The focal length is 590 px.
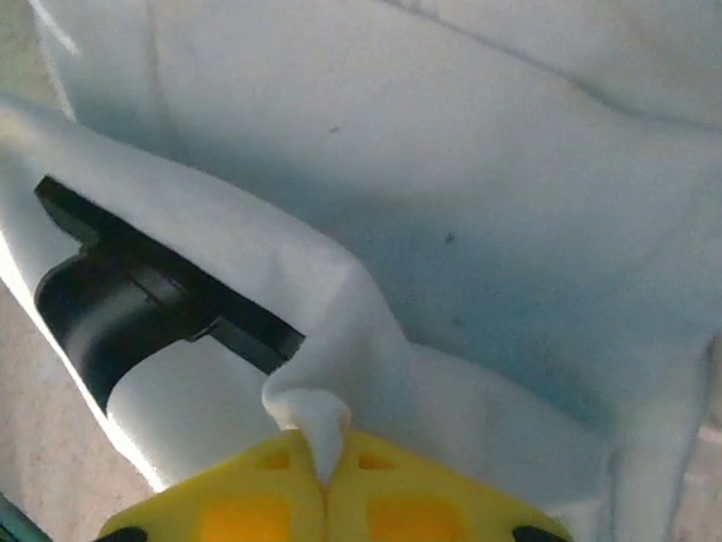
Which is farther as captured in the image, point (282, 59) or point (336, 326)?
point (282, 59)

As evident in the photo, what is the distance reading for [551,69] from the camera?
0.140 metres

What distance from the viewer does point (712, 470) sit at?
15.1 centimetres

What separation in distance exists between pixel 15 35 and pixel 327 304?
0.251 metres

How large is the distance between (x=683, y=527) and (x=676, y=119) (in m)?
0.105

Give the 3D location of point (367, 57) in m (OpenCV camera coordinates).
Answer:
(0.002, -0.061, 0.166)

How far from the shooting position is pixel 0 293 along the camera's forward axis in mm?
372

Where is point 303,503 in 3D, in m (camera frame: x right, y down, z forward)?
(-0.007, 0.027, 0.070)

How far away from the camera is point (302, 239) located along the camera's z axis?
0.122 m

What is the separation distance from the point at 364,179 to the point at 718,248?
93mm

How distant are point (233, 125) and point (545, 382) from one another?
0.132 m

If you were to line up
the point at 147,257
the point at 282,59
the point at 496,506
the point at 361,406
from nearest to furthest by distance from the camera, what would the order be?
the point at 496,506, the point at 361,406, the point at 147,257, the point at 282,59

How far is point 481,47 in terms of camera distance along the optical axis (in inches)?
5.79

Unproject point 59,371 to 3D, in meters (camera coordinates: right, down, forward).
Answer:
(-0.189, 0.063, 0.356)

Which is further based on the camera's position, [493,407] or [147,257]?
[493,407]

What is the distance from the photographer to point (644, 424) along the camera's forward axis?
0.513 ft

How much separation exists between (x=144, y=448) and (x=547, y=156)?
0.113 meters

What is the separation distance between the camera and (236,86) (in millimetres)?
197

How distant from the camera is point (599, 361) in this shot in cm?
15.8

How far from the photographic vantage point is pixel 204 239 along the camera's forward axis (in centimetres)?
12.7

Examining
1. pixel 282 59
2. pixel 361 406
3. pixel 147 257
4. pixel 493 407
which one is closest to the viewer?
pixel 361 406

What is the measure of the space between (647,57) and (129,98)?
180 mm

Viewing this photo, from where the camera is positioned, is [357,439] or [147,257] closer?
[357,439]
